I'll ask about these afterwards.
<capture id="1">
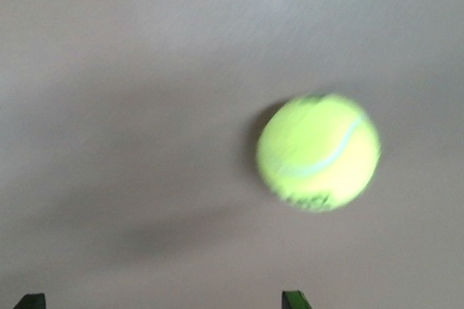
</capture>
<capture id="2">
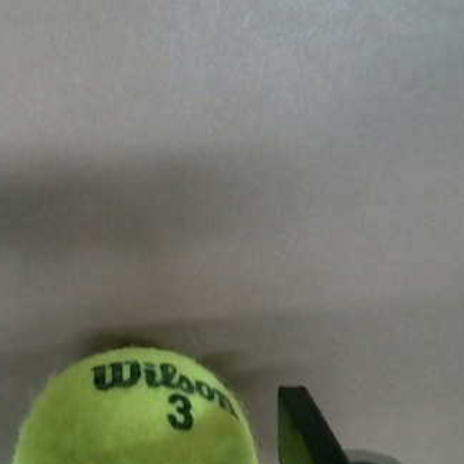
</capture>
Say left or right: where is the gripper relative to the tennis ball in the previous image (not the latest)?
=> left
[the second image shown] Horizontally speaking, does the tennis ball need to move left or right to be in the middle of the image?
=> right
